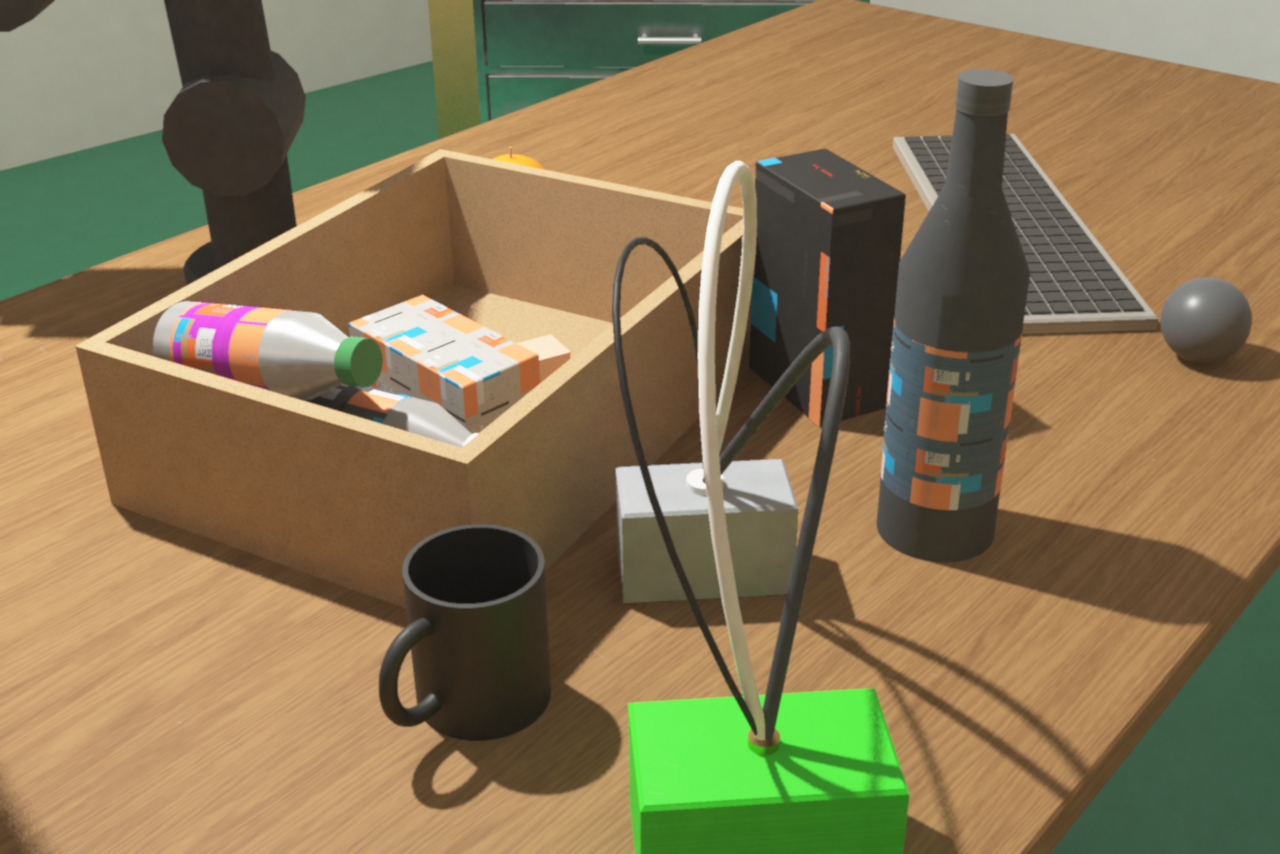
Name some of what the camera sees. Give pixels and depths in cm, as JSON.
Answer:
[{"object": "box", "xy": [825, 276], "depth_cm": 102.8}, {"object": "mug", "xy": [472, 645], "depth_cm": 77.2}]

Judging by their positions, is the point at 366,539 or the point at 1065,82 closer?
the point at 366,539

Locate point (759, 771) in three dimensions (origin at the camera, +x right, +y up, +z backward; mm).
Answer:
(55, -158, -684)

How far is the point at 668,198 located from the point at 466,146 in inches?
20.00

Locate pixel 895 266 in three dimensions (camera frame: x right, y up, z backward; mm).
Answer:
(180, 113, -1048)

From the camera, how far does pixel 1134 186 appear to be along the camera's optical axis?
4.867 ft

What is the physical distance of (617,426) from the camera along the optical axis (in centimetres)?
98.1

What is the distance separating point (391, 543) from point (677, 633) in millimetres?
178

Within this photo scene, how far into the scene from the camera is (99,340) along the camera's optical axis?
3.129ft

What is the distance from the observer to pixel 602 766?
78.8 cm

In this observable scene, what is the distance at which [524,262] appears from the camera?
4.081 feet

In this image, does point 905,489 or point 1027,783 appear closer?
point 1027,783

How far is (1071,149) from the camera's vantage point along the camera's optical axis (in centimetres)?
157.4

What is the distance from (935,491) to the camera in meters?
0.917

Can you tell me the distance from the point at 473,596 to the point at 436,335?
256 millimetres

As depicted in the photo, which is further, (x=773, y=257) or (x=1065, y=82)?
(x=1065, y=82)

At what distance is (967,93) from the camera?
0.816 m

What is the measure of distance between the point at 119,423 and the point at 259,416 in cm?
13.0
